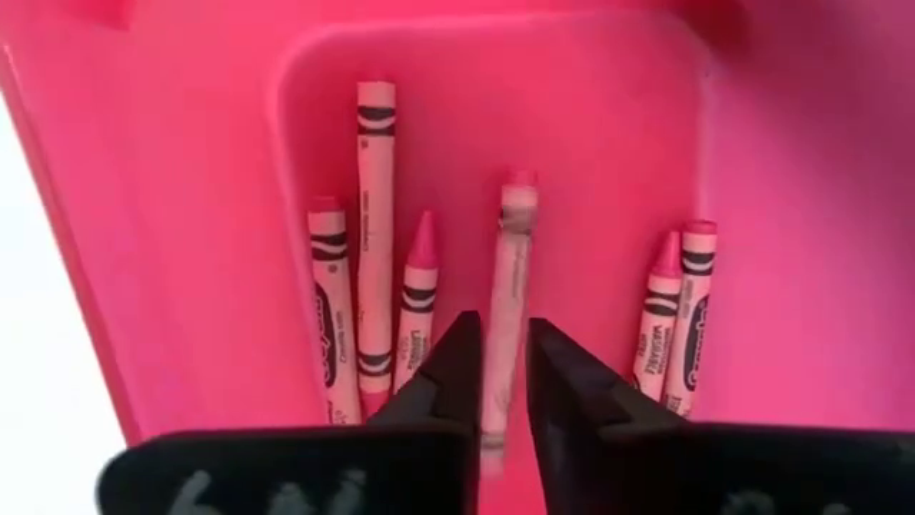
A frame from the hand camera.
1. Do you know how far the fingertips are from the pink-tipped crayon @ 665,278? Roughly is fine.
5 centimeters
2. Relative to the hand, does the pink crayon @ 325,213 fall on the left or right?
Left
